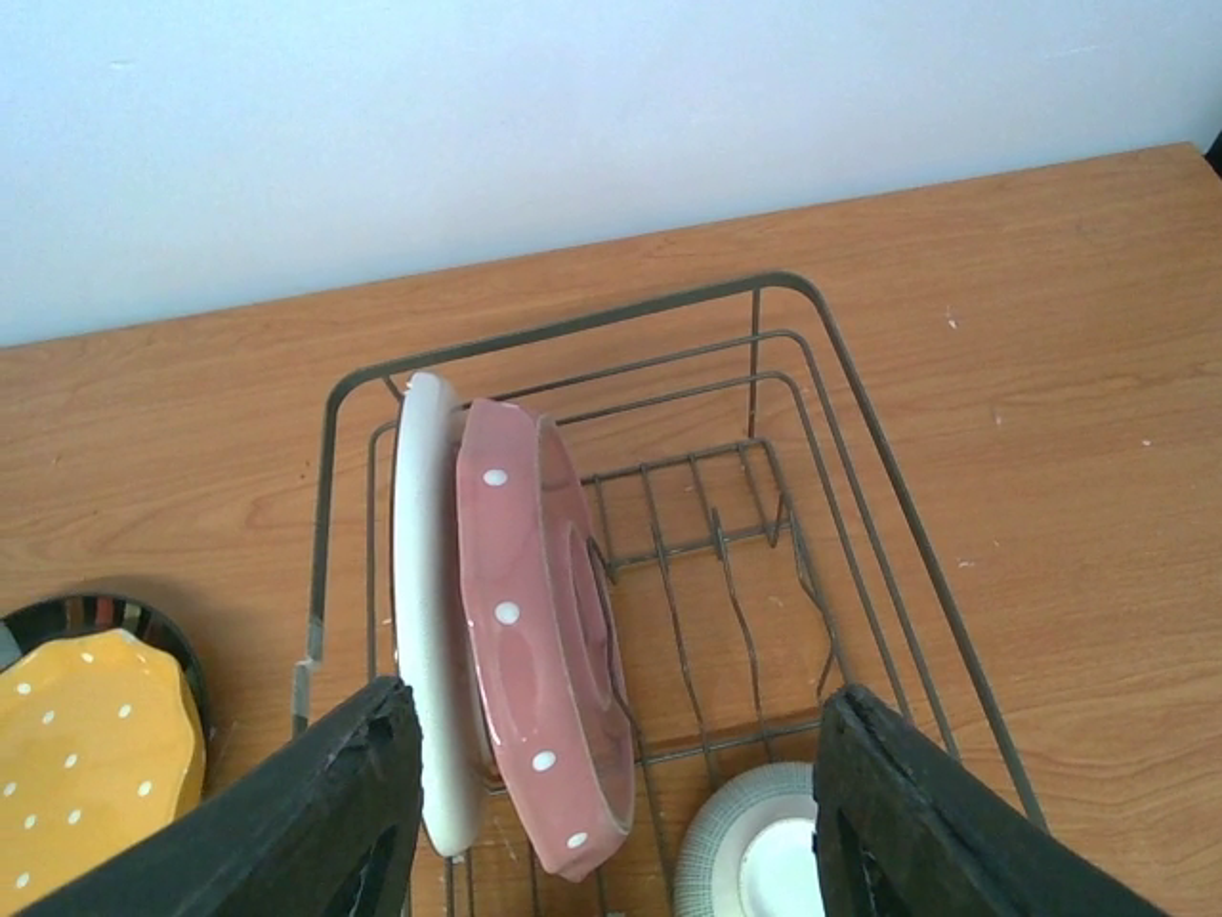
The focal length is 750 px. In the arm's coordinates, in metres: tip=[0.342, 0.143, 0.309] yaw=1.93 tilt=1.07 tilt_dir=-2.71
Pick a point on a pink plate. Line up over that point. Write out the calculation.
Pink plate: pixel (541, 639)
Spot straight below the gripper: (715, 867)
Offset right in the image ≈ -0.042 m
Offset up in the image ≈ 0.053 m
Image right, in the arm's axes = (cos(yaw), sin(yaw)) = (cos(1.93), sin(1.93)) = (-0.352, 0.936)
Image up, in the arm's axes = (-sin(yaw), cos(yaw)) = (-0.936, -0.352)
Move = offset right * image right + offset up * image up = -0.042 * (-0.352, 0.936) + 0.053 * (-0.936, -0.352) = (-0.035, -0.058) m
New position = tip + move = (0.342, 0.143) + (-0.035, -0.058) = (0.307, 0.085) m
Distance to move = sqrt((-0.035)^2 + (-0.058)^2) = 0.068 m
Lined up already (within 0.02 m)? 0.068 >= 0.02, so no
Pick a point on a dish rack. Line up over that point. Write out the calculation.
Dish rack: pixel (766, 553)
Spot straight below the gripper: (715, 867)
Offset right in the image ≈ 0.038 m
Offset up in the image ≈ 0.161 m
Image right, in the arm's axes = (cos(yaw), sin(yaw)) = (cos(1.93), sin(1.93)) = (-0.352, 0.936)
Image up, in the arm's axes = (-sin(yaw), cos(yaw)) = (-0.936, -0.352)
Move = offset right * image right + offset up * image up = 0.038 * (-0.352, 0.936) + 0.161 * (-0.936, -0.352) = (-0.164, -0.021) m
New position = tip + move = (0.342, 0.143) + (-0.164, -0.021) = (0.178, 0.122) m
Distance to move = sqrt((-0.164)^2 + (-0.021)^2) = 0.165 m
Lined up already (within 0.02 m)? 0.165 >= 0.02, so no
